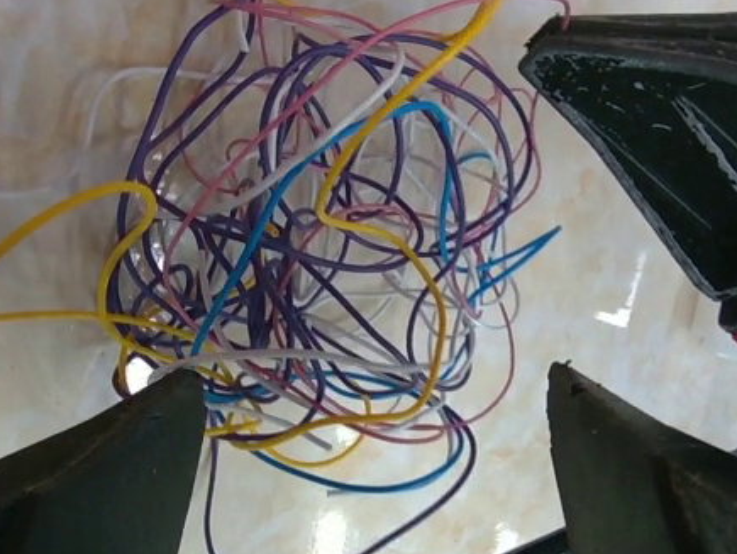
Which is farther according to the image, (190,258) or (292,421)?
(292,421)

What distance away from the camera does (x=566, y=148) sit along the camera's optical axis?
1.040ft

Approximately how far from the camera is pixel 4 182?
163 millimetres

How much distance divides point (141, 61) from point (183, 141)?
0.92 inches

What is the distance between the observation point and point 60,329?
17.9 centimetres

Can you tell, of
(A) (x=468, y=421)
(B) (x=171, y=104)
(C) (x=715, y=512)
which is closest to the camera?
(C) (x=715, y=512)

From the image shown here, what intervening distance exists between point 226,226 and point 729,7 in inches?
14.28

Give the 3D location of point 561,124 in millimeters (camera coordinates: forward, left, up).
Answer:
(310, -90, 71)

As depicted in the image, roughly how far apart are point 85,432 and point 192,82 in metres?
0.12

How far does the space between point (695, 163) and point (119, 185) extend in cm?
14.2

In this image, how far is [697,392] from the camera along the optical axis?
0.50 metres

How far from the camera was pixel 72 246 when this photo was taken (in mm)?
177

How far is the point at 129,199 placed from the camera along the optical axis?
0.597ft

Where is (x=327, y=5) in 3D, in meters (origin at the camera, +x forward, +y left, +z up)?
(0.213, 0.013, 0.086)

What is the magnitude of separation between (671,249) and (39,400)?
174 mm

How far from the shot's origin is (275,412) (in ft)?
0.75

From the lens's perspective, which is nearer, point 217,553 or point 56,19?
point 56,19

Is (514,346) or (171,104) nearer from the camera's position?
(171,104)

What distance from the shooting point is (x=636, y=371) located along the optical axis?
42.2cm

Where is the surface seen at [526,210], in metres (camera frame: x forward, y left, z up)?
(0.307, -0.073, 0.030)

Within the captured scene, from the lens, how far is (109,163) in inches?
7.04

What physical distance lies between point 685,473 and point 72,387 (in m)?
0.16

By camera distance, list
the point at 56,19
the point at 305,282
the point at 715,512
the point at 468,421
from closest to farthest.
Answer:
the point at 715,512 → the point at 56,19 → the point at 305,282 → the point at 468,421
